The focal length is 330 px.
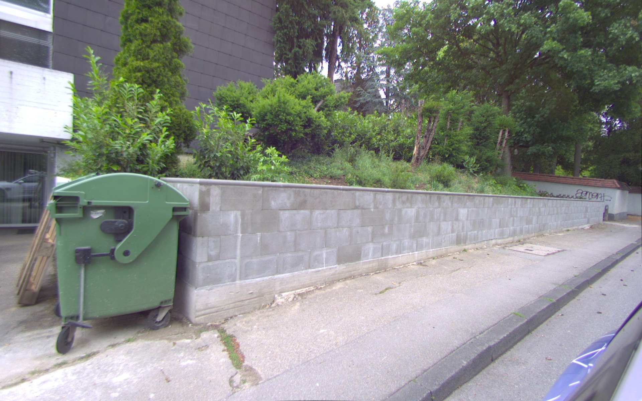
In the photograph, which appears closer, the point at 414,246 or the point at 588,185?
the point at 414,246

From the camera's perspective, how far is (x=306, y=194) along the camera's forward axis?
13.7 feet

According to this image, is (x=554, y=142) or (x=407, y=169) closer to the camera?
(x=407, y=169)

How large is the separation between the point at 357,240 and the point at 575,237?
9.32 meters

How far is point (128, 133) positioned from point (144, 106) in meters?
0.42

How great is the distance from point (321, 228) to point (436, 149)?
8.78m

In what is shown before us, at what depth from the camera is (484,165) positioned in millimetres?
13316

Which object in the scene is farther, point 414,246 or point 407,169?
point 407,169

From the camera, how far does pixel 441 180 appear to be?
923 cm

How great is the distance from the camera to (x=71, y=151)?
13.5 ft

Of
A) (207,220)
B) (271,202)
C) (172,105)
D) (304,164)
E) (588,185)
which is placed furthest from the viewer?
(588,185)

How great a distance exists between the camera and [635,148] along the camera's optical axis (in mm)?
19513

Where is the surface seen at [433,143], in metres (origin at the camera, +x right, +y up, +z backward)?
(4.31, 1.87, -12.23)

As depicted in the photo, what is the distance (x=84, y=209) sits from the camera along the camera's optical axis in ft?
8.77

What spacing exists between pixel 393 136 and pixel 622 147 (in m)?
18.4

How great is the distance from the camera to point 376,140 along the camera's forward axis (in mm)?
11223

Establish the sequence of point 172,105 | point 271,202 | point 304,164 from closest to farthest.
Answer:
point 271,202
point 172,105
point 304,164

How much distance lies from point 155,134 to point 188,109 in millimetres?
881

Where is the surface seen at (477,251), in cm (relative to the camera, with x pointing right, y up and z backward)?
(342, -112, -705)

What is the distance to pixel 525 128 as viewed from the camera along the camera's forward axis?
55.1ft

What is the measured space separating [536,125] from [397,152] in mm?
9675

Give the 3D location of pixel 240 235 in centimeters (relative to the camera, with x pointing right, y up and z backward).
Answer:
(-83, -41, -361)

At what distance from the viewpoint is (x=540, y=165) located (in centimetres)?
2196
